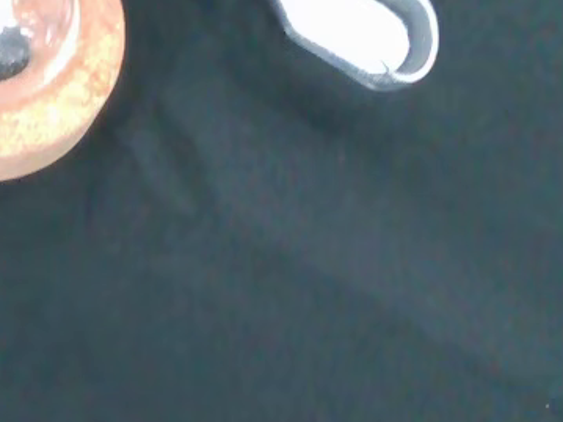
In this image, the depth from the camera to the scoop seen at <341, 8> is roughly 329 millimetres.
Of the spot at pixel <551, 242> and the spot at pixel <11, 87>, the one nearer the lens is the spot at pixel <11, 87>.
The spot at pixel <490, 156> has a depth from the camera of 353 millimetres.
